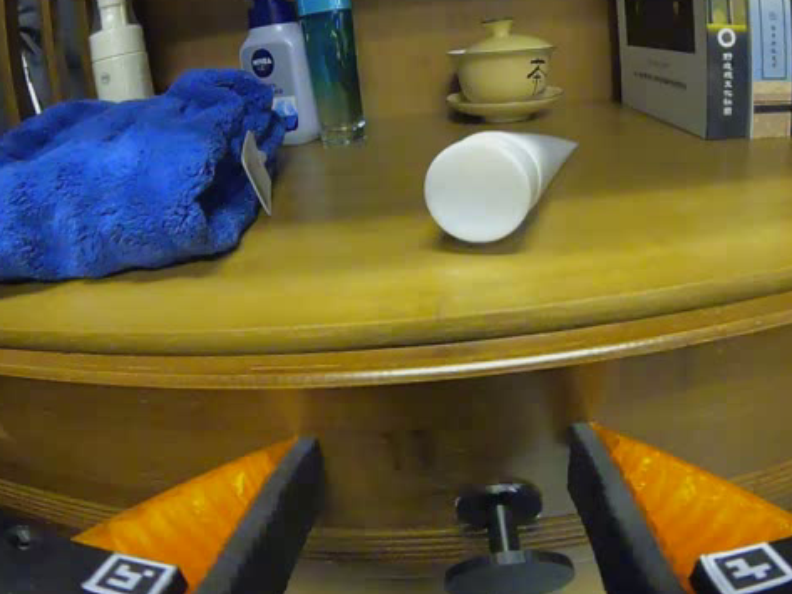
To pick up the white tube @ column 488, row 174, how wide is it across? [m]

0.038 meters

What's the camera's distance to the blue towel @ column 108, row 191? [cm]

Close to 18.5 centimeters.

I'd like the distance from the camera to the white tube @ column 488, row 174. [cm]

About 19.1 centimeters from the camera.

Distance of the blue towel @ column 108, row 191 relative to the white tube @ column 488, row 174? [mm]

I'd say 147 millimeters.

